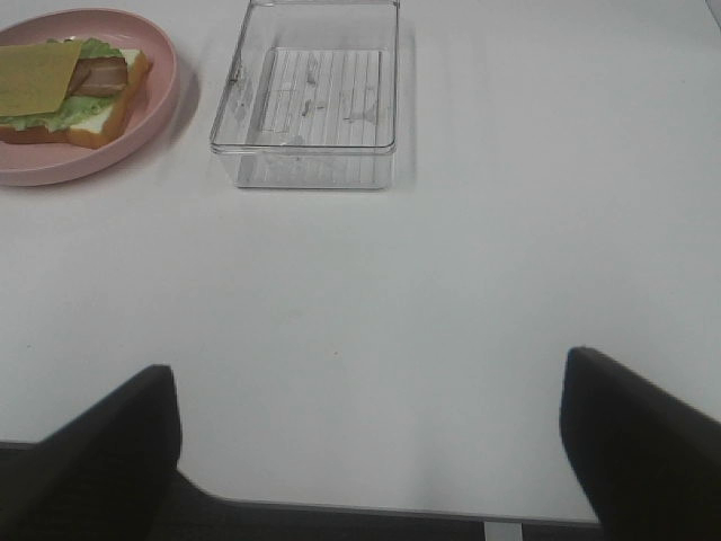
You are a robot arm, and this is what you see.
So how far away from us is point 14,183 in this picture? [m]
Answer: Roughly 0.423 m from the viewpoint.
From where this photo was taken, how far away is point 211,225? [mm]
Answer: Maybe 416 mm.
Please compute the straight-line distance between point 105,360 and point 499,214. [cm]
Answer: roughly 28.4 cm
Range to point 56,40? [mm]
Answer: Depth: 533 mm.
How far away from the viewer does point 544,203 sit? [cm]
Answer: About 41.5 cm from the camera.
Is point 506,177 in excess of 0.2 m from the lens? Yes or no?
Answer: Yes
